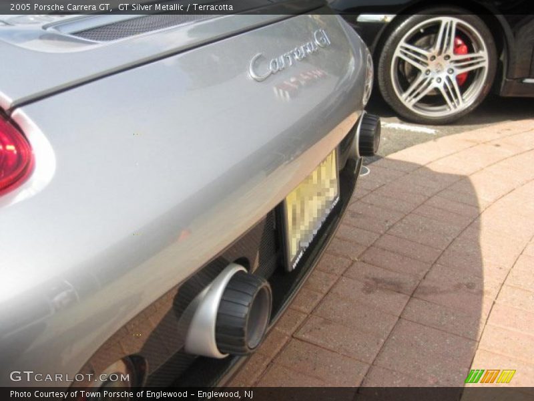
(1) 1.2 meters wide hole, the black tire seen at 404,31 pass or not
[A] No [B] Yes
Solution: [B]
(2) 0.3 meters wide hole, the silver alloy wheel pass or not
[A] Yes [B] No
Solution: [B]
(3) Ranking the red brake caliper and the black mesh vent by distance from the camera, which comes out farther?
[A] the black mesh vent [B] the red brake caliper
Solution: [B]
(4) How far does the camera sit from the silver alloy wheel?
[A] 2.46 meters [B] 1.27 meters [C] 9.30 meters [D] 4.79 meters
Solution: [D]
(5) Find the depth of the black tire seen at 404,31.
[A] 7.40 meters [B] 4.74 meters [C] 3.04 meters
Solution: [B]
